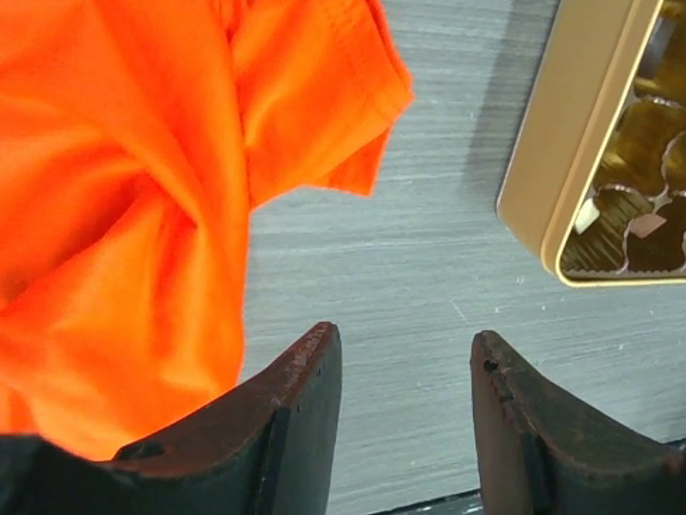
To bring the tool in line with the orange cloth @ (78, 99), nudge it left.
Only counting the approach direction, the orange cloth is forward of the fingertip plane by 8 cm.
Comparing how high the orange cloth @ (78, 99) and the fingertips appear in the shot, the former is higher.
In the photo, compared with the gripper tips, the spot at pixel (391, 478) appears lower.
